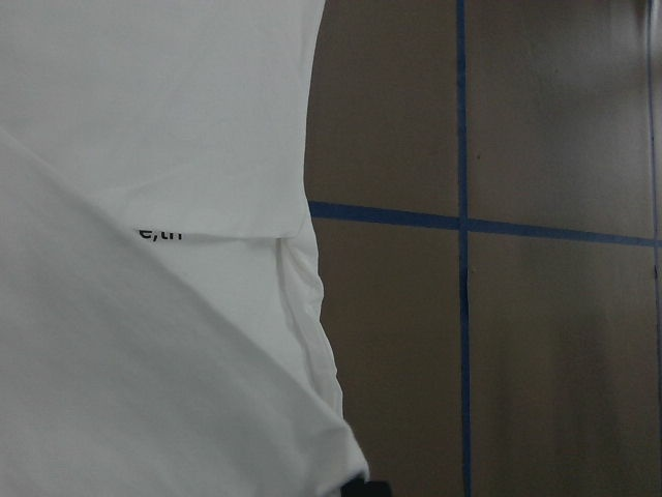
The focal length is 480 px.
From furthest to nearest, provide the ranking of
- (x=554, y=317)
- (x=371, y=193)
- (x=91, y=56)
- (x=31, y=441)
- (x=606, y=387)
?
1. (x=606, y=387)
2. (x=554, y=317)
3. (x=371, y=193)
4. (x=91, y=56)
5. (x=31, y=441)

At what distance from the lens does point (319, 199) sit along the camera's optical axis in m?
0.298

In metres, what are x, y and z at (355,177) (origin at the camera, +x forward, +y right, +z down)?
(0.317, 0.016, -0.049)

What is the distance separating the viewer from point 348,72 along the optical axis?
31.7 centimetres

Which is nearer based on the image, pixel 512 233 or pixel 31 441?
pixel 31 441

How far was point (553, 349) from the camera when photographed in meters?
0.458

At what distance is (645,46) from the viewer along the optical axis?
635 millimetres

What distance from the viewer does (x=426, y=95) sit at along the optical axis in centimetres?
36.4

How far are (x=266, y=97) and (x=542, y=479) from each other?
1.331 ft

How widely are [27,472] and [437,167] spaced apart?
12.13 inches

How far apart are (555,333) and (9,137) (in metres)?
0.455

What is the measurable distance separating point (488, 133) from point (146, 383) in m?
0.332

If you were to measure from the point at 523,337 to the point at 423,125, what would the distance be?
210 mm

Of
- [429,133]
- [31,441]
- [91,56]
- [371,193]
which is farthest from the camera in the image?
[429,133]

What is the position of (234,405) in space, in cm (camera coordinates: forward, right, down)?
(22.0, -4.4, 7.0)

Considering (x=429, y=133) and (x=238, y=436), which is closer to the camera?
(x=238, y=436)

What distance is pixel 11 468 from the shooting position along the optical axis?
193 millimetres

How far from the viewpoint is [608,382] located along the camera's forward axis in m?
0.527

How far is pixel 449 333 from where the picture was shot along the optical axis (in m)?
0.366

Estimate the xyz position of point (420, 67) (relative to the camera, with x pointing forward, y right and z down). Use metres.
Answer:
(0.361, 0.067, -0.137)

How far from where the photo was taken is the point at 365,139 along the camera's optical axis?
0.324m

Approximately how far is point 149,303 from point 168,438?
62 millimetres

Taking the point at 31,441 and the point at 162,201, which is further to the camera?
the point at 162,201
